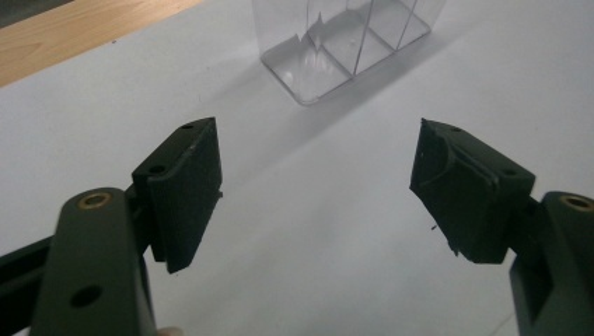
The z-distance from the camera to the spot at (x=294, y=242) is 16.7 cm.
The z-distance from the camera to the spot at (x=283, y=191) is 18.0 cm.
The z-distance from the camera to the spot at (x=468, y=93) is 21.1 cm.
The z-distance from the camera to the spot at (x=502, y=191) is 7.5 cm.
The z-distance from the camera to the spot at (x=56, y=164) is 18.7 cm.
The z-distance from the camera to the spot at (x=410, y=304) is 15.4 cm.
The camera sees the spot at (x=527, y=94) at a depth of 20.9 cm.
